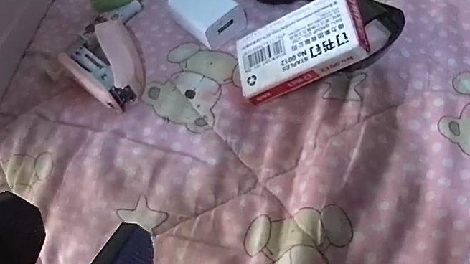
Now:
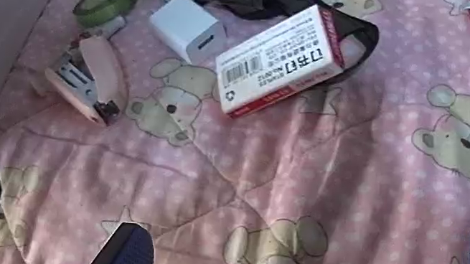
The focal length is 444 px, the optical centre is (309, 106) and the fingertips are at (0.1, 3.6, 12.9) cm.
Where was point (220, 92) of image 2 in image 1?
[241, 76]
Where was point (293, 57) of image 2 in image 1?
[318, 40]
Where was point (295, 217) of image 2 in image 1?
[320, 206]
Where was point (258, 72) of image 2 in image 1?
[281, 56]
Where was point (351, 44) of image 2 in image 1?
[375, 29]
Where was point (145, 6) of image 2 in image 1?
out of view
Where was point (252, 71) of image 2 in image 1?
[275, 55]
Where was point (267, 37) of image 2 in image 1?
[290, 21]
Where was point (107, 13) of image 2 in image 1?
out of view
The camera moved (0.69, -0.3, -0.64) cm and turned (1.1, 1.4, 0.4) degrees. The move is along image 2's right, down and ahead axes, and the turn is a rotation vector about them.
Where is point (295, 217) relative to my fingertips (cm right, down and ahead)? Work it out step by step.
In image 1: (320, 206)
Lens distortion: small
Without the rotation = (320, 206) rotated by (-1.1, -1.4, -0.4) degrees = (310, 215)
Shift in x = 310 - 295 = 15 px
Pixels from centre = 310 - 309 = 1 px
Depth = (focal length * move right - pixels from centre * move ahead) / shift = (444 * 0.69 - 1 * (-0.64)) / 15 = (306.36 - (-0.64)) / 15 = 307 / 15 = 20.5 cm
Right of the camera = (x - centre x) * depth / focal length = (295 - 309) * 20.5 / 444 = -0.6 cm
Down from the camera = (y - centre y) * depth / focal length = (217 - 106) * 20.5 / 444 = 5.1 cm
Offset = (right, down, depth) - fingertips = (-0.6, 5.1, 20.5) - (0.1, 3.6, 12.9) = (-0.7, 1.5, 7.6) cm
Would the fingertips close on that exact spot? no
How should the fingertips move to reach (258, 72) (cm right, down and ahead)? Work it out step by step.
In image 1: (281, 56)
Lens distortion: small
Without the rotation = (281, 56) rotated by (-1.1, -1.4, -0.4) degrees = (270, 65)
Shift in x = 270 - 258 = 12 px
Pixels from centre = 270 - 309 = -39 px
Depth = (focal length * move right - pixels from centre * move ahead) / shift = (444 * 0.69 - (-39) * (-0.64)) / 12 = (306.36 - 24.96) / 12 = 281.4 / 12 = 23.4 cm
Right of the camera = (x - centre x) * depth / focal length = (258 - 309) * 23.4 / 444 = -2.7 cm
Down from the camera = (y - centre y) * depth / focal length = (72 - 106) * 23.4 / 444 = -1.8 cm
Offset = (right, down, depth) - fingertips = (-2.7, -1.8, 23.4) - (0.1, 3.6, 12.9) = (-2.8, -5.4, 10.5) cm
Would the fingertips close on that exact spot? no
